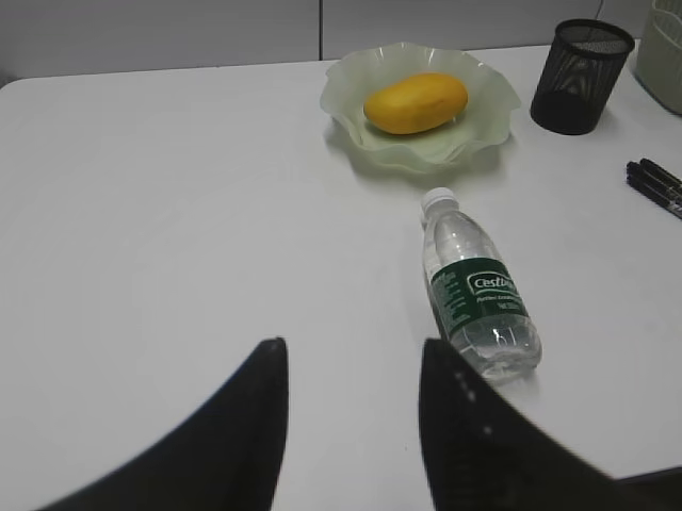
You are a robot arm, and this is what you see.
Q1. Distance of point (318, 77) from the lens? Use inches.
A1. 26in

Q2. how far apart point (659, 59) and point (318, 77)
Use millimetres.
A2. 404mm

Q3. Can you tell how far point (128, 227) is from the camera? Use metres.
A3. 0.47m

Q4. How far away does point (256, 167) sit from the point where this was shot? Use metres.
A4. 0.54m

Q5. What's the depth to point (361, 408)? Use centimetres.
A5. 36cm

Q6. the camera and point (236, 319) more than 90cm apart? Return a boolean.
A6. false

